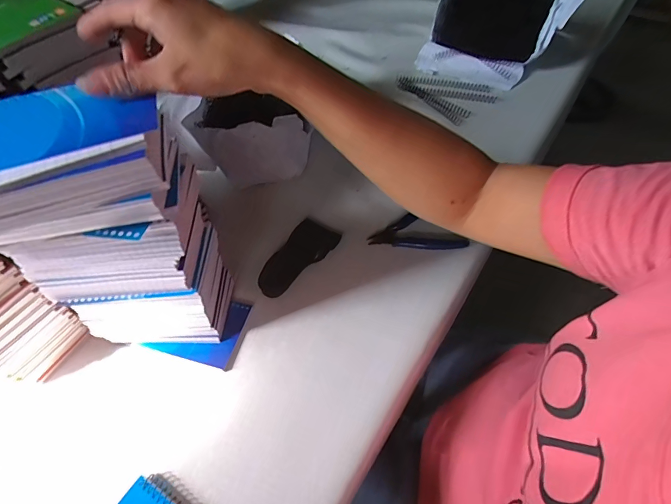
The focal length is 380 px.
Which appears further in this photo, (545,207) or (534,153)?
(534,153)

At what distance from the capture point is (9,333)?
0.382m

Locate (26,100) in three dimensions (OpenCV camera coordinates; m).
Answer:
(-0.212, -0.104, 0.263)

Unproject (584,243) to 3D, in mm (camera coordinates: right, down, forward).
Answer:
(168, -6, 259)

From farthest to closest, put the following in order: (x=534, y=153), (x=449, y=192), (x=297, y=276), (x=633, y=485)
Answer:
(x=534, y=153) > (x=297, y=276) > (x=449, y=192) > (x=633, y=485)

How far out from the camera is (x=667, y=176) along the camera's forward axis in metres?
0.224

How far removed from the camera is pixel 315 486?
353 mm

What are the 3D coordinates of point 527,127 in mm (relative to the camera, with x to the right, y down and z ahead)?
(327, -213, 653)

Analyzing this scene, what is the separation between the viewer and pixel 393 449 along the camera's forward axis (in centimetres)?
51.3

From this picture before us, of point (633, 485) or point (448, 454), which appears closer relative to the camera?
point (633, 485)

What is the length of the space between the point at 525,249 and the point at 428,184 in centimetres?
9.5

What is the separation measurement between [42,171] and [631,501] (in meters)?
0.385

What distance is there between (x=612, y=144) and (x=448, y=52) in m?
1.144

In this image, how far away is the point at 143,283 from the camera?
13.26 inches

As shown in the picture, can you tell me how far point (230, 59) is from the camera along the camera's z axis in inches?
9.26

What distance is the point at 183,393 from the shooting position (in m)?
0.411

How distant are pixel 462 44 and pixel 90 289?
0.836 meters

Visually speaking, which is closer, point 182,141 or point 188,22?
point 188,22

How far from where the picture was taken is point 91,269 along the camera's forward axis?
31.5 cm

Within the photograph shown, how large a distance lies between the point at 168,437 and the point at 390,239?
1.094 feet

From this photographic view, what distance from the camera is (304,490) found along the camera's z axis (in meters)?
0.351

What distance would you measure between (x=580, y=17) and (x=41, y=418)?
107.8 centimetres

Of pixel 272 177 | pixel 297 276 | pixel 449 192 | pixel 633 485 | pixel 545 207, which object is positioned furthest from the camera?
pixel 272 177
